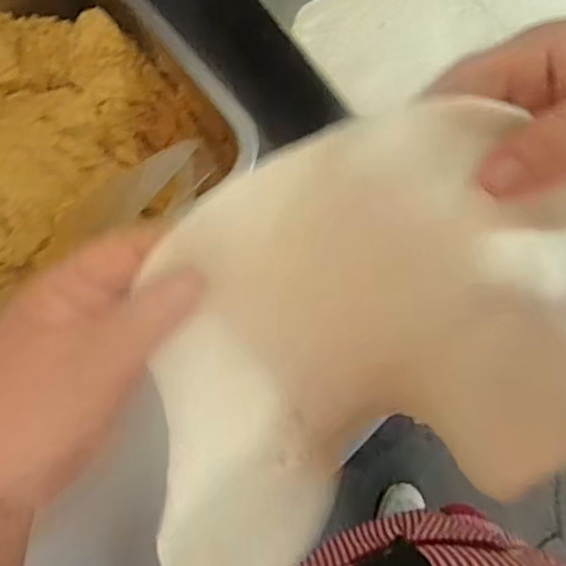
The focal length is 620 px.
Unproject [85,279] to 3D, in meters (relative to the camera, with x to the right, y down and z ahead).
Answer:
(-0.076, -0.003, 0.247)

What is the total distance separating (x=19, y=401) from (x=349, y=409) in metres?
0.14

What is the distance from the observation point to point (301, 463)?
0.30 meters

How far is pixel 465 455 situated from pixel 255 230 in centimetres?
15.4

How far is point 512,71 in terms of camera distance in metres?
0.19

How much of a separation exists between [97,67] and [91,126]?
0.05 metres

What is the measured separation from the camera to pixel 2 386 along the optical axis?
0.23 metres

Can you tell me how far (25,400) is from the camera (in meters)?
0.23

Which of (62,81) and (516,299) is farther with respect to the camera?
(62,81)

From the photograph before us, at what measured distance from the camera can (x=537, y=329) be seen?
22.2 cm

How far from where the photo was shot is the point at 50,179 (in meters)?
0.53

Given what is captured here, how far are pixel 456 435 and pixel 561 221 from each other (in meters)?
0.12

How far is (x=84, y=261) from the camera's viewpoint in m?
0.25

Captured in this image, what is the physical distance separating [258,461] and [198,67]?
31.1 cm

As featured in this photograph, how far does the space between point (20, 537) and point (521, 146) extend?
236 millimetres

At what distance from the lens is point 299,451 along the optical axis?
0.30 meters

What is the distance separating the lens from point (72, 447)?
0.24 m

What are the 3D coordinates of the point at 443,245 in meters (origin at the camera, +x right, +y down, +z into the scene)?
(0.056, -0.014, 0.214)

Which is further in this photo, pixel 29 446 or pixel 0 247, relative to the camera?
pixel 0 247

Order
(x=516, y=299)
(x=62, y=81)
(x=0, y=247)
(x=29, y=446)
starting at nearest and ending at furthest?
(x=516, y=299) < (x=29, y=446) < (x=0, y=247) < (x=62, y=81)

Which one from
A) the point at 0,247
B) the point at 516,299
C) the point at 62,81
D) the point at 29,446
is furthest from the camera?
the point at 62,81

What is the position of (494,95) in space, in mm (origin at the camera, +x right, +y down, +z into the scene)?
(71, -63, 198)
